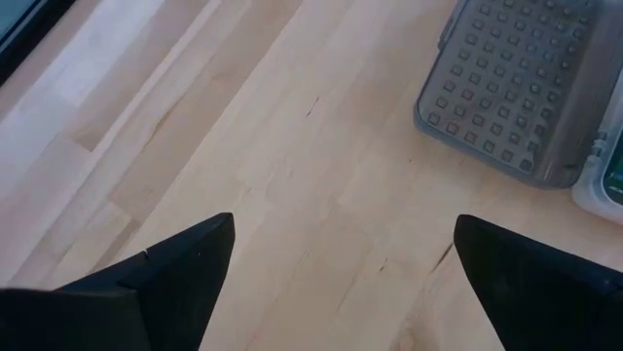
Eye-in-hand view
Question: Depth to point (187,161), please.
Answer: 12 in

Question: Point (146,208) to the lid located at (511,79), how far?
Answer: 14 in

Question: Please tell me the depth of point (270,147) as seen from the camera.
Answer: 12 in

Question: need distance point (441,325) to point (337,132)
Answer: 7 in

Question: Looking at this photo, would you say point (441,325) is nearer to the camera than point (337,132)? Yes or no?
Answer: yes

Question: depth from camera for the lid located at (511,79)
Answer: 11 in

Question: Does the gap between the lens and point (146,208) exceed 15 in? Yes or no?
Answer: no

